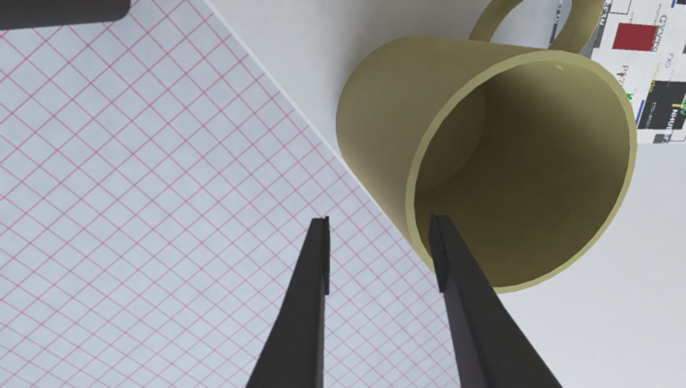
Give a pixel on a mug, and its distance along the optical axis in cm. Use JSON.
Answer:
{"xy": [497, 146], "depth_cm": 23.8}

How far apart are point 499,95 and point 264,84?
0.885m

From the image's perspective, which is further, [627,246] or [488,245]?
[627,246]

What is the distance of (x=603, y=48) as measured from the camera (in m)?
0.219

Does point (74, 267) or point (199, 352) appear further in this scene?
point (199, 352)

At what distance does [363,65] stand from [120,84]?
0.922 metres

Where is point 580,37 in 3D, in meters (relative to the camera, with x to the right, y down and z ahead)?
(0.081, -0.054, 0.152)

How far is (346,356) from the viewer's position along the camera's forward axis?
1.419 m

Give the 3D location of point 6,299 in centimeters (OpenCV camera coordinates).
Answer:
(-82.7, 26.0, 109.0)

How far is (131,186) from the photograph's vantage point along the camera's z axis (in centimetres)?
106.1

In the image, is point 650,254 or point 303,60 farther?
point 650,254

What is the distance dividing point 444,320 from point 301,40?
1386 millimetres

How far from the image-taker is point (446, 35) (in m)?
0.232

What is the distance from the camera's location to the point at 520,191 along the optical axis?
21.2 cm

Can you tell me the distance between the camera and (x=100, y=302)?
1.152 metres

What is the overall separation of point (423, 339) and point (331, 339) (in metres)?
0.318

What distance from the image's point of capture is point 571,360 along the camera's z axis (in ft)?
1.163

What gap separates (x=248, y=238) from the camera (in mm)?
1184
